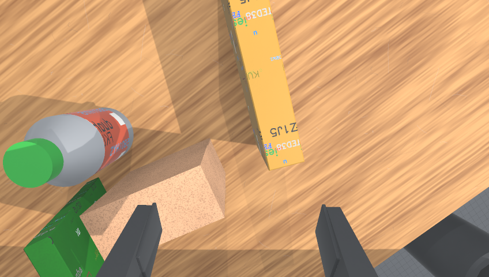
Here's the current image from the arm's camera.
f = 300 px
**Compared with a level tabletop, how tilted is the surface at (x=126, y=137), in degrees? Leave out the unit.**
90

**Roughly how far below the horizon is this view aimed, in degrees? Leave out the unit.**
80

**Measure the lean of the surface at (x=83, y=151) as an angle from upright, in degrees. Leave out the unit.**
30

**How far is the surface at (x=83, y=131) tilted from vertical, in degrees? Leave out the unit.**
30

